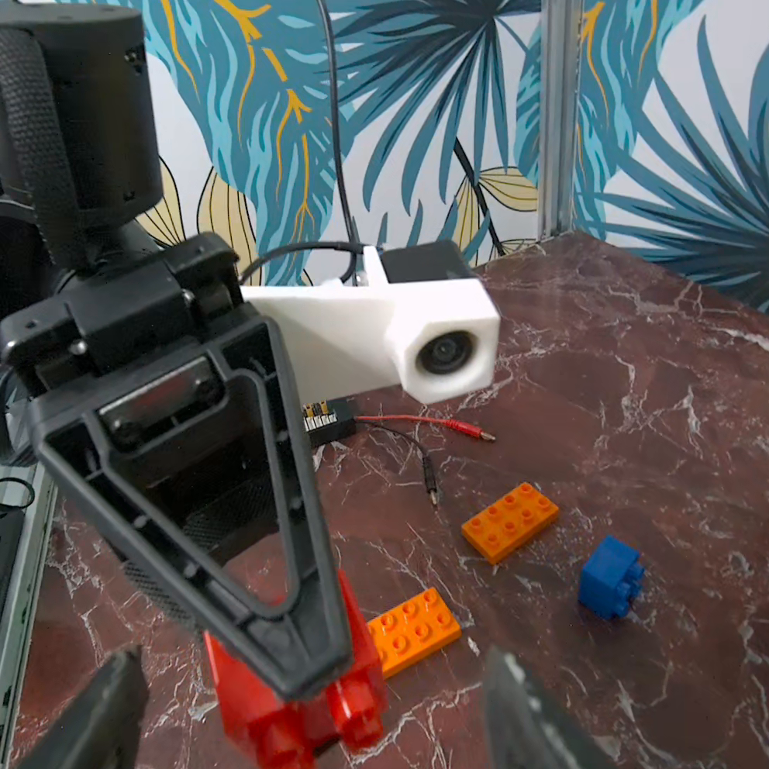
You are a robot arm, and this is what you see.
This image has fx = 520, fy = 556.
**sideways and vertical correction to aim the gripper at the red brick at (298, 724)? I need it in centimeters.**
Left 0.3 cm / down 2.8 cm

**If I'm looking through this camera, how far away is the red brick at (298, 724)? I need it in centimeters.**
11.5 cm

